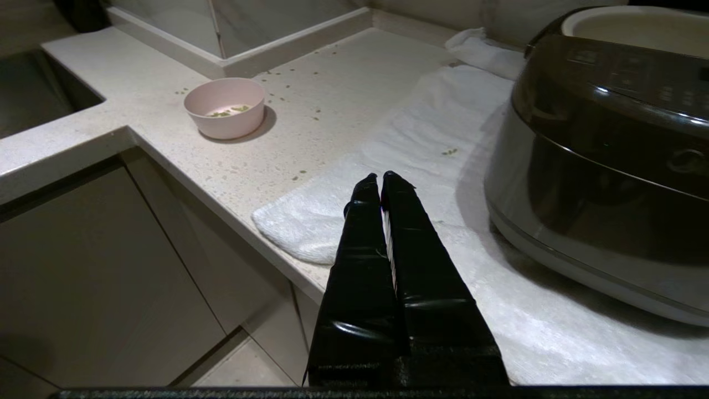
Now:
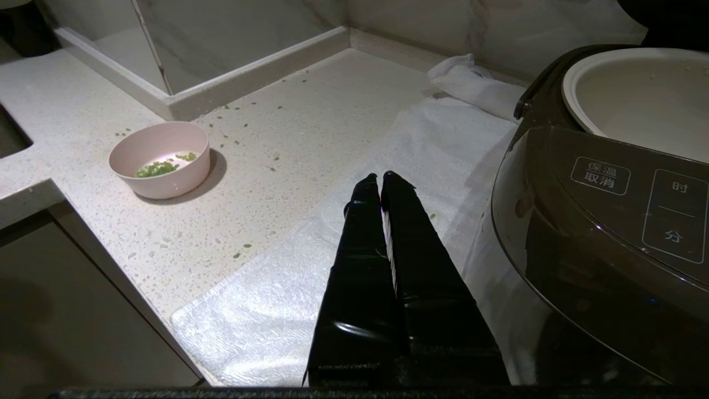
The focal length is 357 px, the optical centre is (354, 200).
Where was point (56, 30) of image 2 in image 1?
[108, 8]
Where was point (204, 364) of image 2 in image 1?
[282, 246]
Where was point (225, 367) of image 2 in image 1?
[300, 245]
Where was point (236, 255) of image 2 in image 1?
[294, 178]
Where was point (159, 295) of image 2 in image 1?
[236, 205]
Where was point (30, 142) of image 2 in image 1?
[103, 98]
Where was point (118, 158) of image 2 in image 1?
[191, 103]
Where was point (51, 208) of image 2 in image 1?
[125, 152]
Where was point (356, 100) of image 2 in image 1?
[382, 68]
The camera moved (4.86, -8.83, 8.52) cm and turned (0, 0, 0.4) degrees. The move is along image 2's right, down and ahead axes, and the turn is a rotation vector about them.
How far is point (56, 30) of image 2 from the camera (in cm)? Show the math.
In image 1: (108, 8)
Lens distortion: small
Corrected for the turn = (108, 8) rotated by (0, 0, -0.4) degrees = (107, 10)
Disparity in x = 107 − 56 = 51 px
Pixels from centre = 107 − 354 = -247 px
Depth = (focal length × move right − pixels from centre × move ahead) / disparity = (357 × 4.86 − (-247) × 8.52) / 51 = (1735.02 − (-2104.44)) / 51 = 3839.46 / 51 = 75.3 cm
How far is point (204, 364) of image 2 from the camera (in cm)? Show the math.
In image 1: (282, 246)
Lens distortion: small
Corrected for the turn = (282, 246) rotated by (0, 0, -0.4) degrees = (282, 247)
Disparity in y = 247 − 364 = -117 px
Pixels from centre = 247 − 200 = 47 px
Depth = (focal length × move down − pixels from centre × move ahead) / disparity = (357 × (-8.83) − 47 × 8.52) / (-117) = (-3152.31 − 400.44) / (-117) = -3552.75 / (-117) = 30.4 cm
